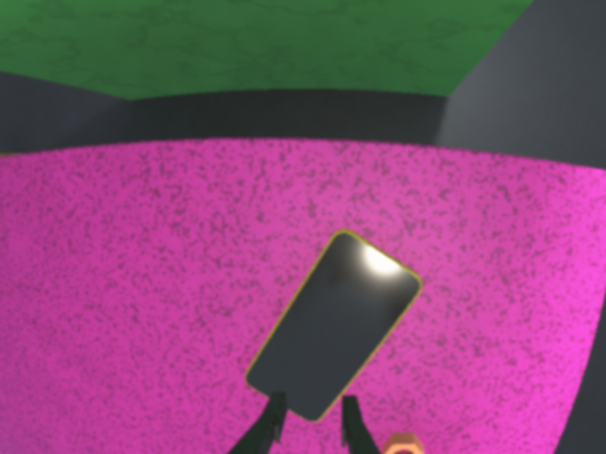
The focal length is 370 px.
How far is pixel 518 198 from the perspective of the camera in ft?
0.775

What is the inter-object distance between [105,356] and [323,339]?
23.5cm

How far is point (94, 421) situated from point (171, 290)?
0.758 ft

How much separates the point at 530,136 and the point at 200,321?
1.146m

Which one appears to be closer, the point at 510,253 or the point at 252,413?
the point at 510,253

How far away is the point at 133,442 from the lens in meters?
0.344

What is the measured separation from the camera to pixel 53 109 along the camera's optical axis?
1359 mm

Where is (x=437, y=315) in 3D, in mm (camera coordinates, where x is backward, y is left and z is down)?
(-259, -101, 66)

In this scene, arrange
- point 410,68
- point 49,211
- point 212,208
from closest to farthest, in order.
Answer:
point 212,208 → point 49,211 → point 410,68

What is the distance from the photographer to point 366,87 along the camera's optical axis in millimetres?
1073

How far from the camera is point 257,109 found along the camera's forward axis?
46.43 inches

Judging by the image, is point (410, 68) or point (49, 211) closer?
point (49, 211)

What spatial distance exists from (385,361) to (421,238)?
0.334ft

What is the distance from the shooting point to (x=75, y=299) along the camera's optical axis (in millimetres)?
329

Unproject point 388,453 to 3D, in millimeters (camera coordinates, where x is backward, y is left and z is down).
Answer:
(-265, -69, 190)

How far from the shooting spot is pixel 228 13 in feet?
1.851

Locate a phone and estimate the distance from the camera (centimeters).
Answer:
(333, 325), 26.8 centimeters

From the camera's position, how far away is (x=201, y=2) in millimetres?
514
